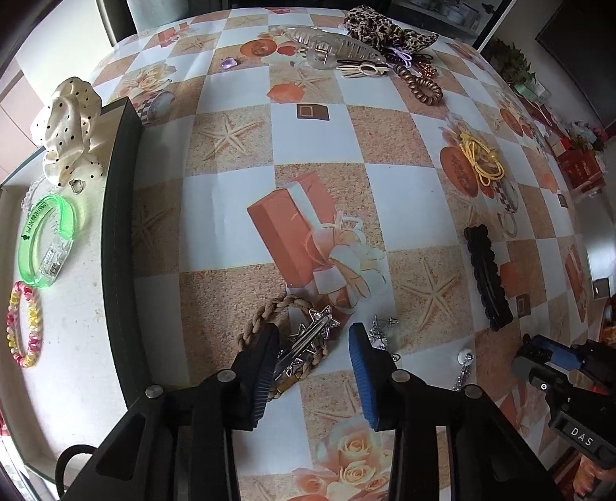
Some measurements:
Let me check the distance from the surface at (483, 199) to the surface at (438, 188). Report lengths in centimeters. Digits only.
5.4

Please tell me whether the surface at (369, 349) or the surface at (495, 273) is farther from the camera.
surface at (495, 273)

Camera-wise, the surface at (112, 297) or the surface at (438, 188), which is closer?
surface at (112, 297)

